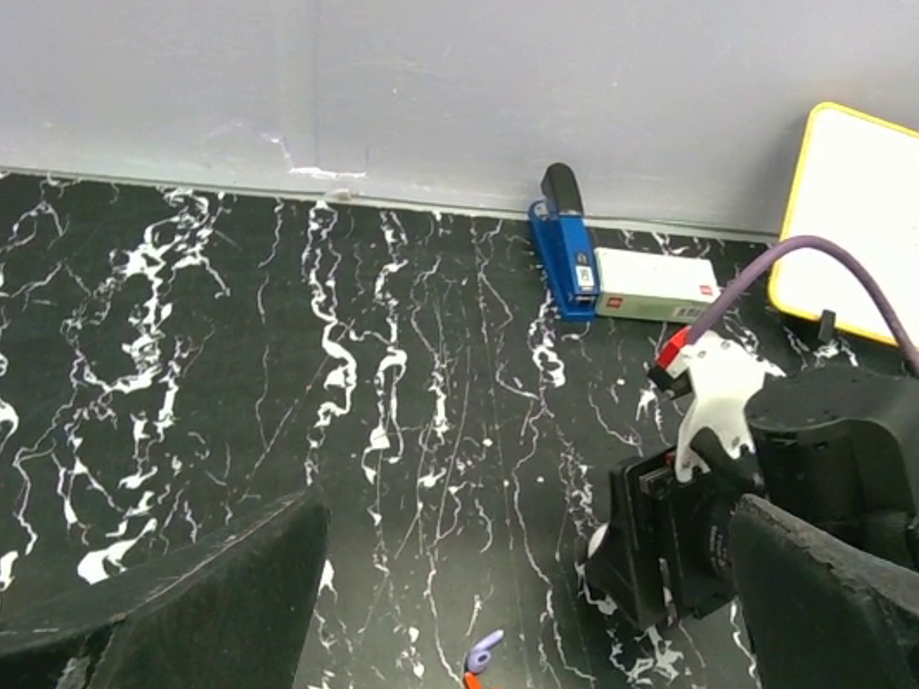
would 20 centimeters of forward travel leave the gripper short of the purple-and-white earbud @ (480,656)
no
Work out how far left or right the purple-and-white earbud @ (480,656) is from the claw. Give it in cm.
3.2 left
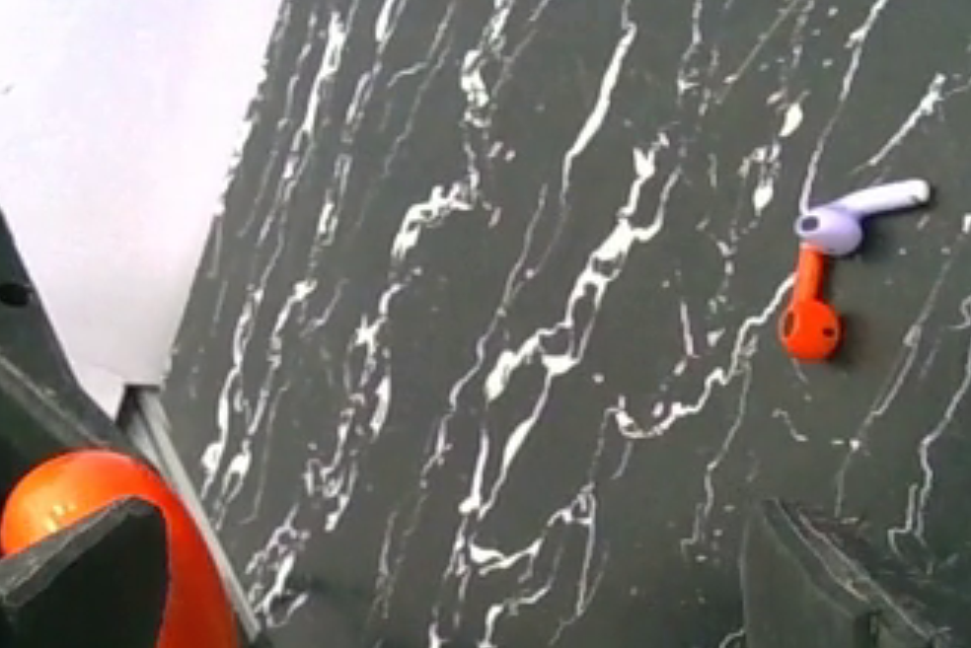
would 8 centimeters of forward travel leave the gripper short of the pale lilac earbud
yes
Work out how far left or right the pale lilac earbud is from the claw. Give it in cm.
8.9 right
